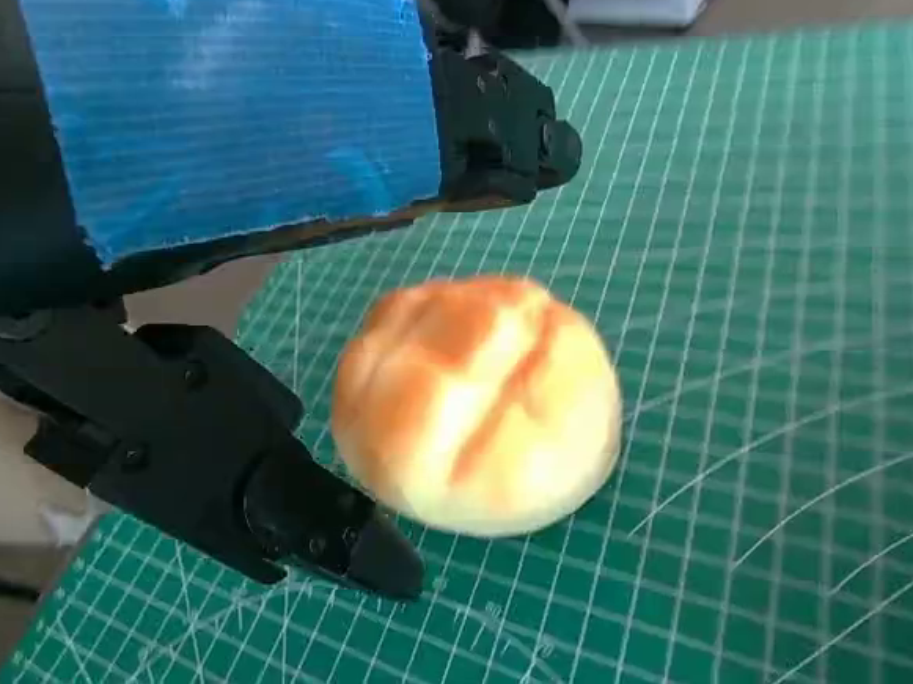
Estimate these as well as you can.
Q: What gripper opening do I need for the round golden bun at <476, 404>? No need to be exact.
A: 8 cm
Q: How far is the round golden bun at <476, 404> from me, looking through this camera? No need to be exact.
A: 15 cm
